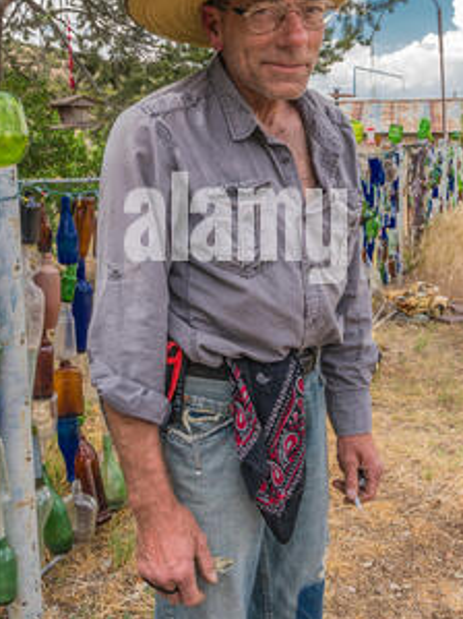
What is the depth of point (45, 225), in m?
2.398
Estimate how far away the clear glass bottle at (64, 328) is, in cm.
258.6
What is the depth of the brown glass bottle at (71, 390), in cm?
269.1
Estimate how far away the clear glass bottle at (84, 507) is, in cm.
293.6
